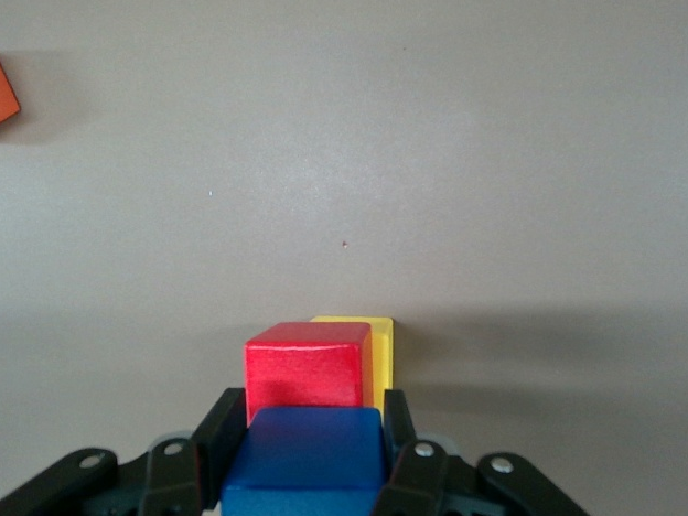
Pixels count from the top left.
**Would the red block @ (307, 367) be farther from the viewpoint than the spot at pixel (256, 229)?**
No

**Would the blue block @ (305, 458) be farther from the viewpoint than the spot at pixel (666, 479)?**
No

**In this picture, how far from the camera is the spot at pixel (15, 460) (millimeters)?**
314 mm

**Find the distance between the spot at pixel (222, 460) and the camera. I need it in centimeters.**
12.7 cm

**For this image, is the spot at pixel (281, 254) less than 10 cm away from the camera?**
No

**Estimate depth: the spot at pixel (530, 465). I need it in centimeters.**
10.7 cm

